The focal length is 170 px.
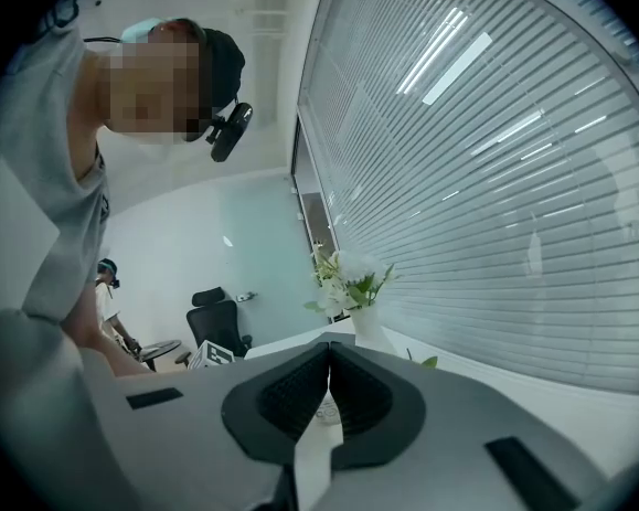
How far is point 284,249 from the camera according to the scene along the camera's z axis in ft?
6.003

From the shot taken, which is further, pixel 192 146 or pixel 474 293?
pixel 192 146

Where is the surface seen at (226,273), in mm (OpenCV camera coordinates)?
(-1000, 189, 1678)

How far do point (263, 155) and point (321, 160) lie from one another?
63.54 inches

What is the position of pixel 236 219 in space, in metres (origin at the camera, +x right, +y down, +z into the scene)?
(-0.947, -0.412, 1.785)

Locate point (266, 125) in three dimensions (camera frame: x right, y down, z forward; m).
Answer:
(-0.861, -2.030, 2.168)

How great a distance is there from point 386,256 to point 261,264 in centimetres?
147.9

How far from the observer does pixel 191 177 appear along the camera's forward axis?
1.819 metres

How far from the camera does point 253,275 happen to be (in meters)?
1.726

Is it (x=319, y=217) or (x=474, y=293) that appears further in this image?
(x=319, y=217)

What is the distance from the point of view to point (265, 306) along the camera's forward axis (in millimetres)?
1700

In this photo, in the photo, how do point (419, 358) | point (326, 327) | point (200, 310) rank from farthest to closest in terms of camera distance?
point (200, 310), point (326, 327), point (419, 358)

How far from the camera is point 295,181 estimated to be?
78.23 inches

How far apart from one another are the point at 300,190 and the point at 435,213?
6.111 feet

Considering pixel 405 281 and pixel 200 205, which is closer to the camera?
pixel 405 281

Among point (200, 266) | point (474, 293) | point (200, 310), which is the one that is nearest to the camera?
point (474, 293)

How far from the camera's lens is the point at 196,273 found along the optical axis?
161.6cm

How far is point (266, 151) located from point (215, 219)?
3.884 ft

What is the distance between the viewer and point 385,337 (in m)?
0.286

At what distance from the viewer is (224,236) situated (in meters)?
1.730

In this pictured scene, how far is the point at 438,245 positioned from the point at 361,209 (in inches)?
14.83

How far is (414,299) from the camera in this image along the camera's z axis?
1.536 feet

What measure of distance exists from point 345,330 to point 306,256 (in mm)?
1225
